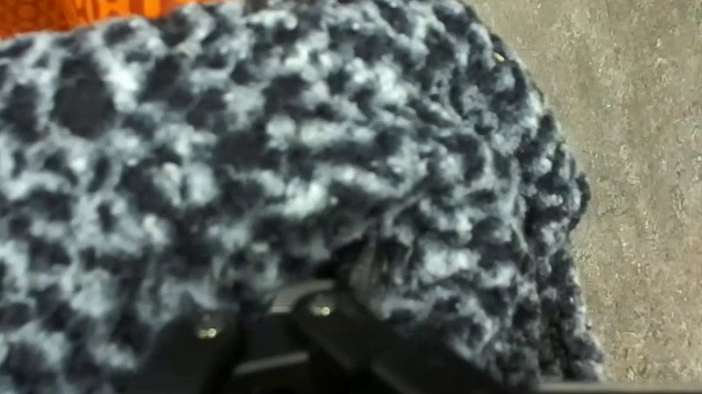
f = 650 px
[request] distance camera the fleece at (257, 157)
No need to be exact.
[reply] In this image, the depth of the fleece at (257, 157) is roughly 12 cm.
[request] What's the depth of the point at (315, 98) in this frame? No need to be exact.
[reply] The point at (315, 98) sits 13 cm from the camera.
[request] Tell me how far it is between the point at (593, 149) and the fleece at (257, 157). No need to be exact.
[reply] The actual distance between the point at (593, 149) and the fleece at (257, 157) is close to 121 cm.
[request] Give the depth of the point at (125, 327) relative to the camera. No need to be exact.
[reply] In camera coordinates, the point at (125, 327) has a depth of 13 cm.
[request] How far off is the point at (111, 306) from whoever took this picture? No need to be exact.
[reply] Seen from the camera, the point at (111, 306) lies at a depth of 13 cm.
